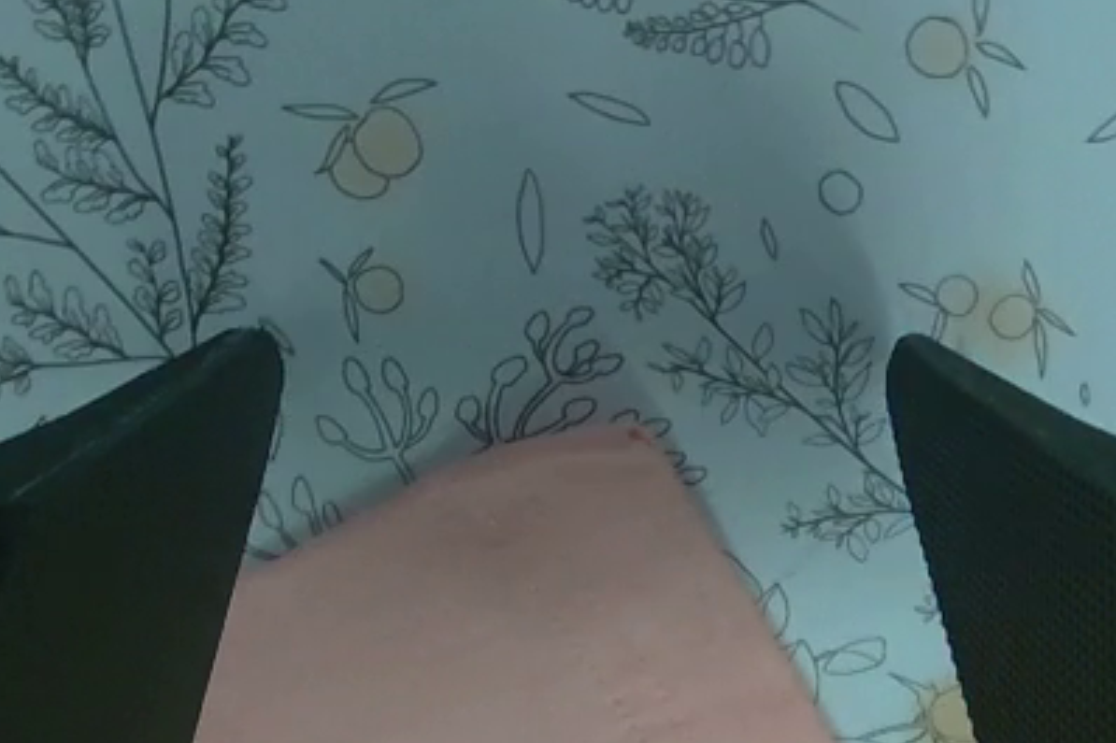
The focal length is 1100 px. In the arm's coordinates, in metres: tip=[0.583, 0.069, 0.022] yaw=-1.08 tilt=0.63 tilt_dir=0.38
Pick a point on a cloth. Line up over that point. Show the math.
Cloth: pixel (514, 677)
Going straight down, the gripper lands at: (571, 347)
Gap right in the image ~ -0.010 m
Gap up in the image ~ -0.054 m
Image right, in the arm's axes = (cos(yaw), sin(yaw)) = (cos(-1.08), sin(-1.08)) = (0.471, -0.882)
Image up, in the arm's axes = (-sin(yaw), cos(yaw)) = (0.882, 0.471)
Move = gap right * image right + gap up * image up = -0.010 * (0.471, -0.882) + (-0.054) * (0.882, 0.471) = (-0.052, -0.017) m
New position = tip + move = (0.583, 0.069) + (-0.052, -0.017) = (0.531, 0.052) m
Distance to move = sqrt((-0.052)**2 + (-0.017)**2) = 0.055 m
Lined up before the move (within 0.02 m)? 0.055 >= 0.02, so no
